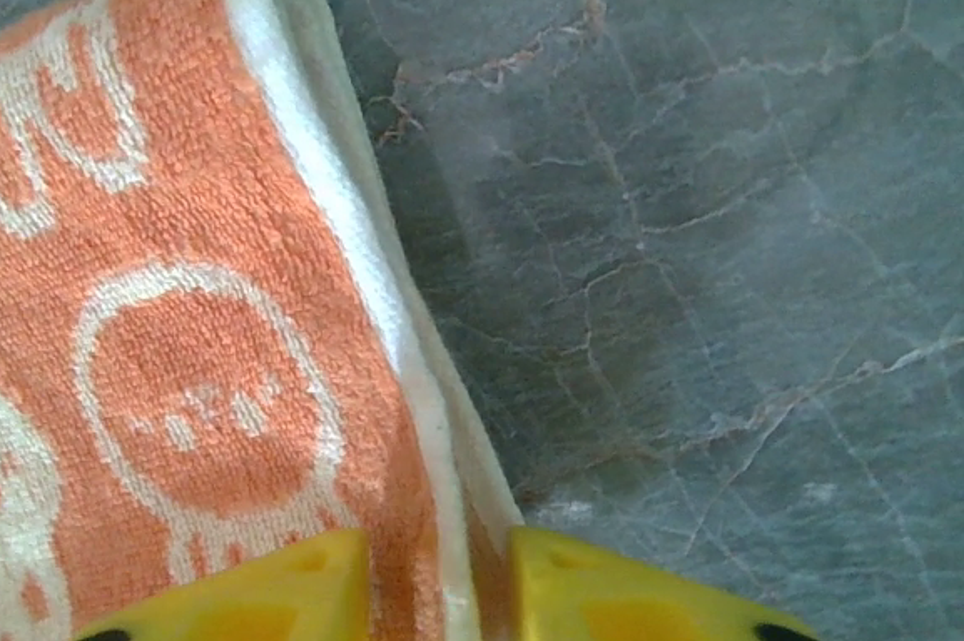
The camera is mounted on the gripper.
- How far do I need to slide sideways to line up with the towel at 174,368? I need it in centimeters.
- 4.1 cm to the left
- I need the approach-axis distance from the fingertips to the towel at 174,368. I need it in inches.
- 0.8 in
